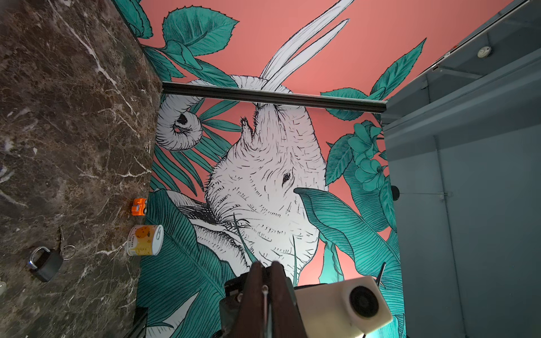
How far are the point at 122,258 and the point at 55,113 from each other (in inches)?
13.74

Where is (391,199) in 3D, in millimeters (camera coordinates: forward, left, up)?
(808, -539, -144)

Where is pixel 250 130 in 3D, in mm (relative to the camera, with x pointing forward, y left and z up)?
(780, 60, 126)

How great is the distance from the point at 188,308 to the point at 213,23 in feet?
2.695

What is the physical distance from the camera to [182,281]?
0.644 metres

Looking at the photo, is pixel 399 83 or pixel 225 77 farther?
pixel 399 83

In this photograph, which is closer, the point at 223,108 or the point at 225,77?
the point at 225,77

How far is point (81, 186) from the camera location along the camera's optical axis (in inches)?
13.29

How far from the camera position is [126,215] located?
1.576 ft

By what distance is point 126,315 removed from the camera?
496mm

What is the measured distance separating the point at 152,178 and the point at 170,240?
0.217m

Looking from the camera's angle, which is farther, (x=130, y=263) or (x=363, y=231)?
(x=363, y=231)

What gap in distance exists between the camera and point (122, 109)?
44.8cm

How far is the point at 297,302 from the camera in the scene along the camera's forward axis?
0.187 m

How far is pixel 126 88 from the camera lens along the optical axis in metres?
0.460

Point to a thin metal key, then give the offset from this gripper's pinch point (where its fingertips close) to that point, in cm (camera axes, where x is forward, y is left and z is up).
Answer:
[60, 242], offset (20.6, 32.3, -6.8)

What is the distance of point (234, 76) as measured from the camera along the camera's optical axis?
705 millimetres

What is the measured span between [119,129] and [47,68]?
7.15 inches
